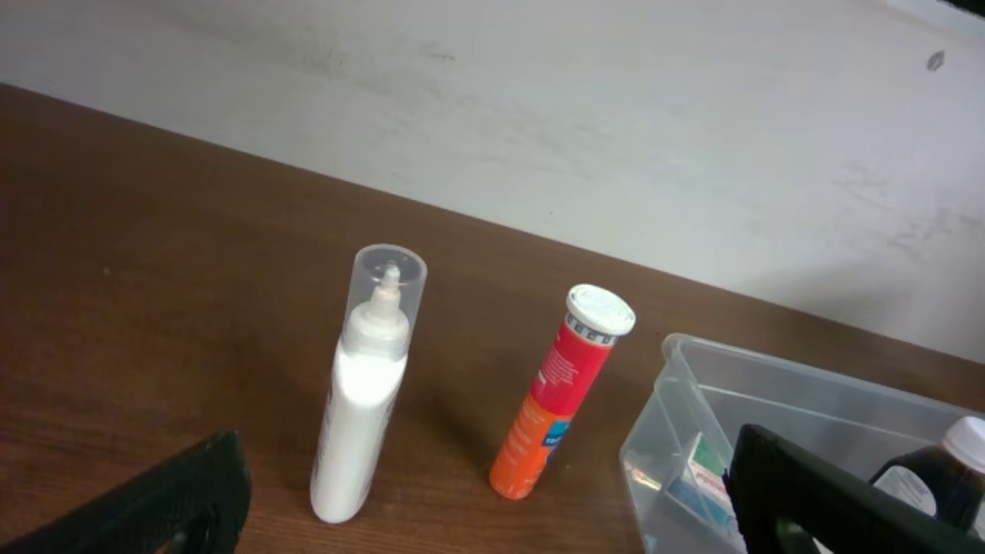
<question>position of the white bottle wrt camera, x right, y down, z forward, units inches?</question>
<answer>(-1.6, -0.1, 7.9)</answer>
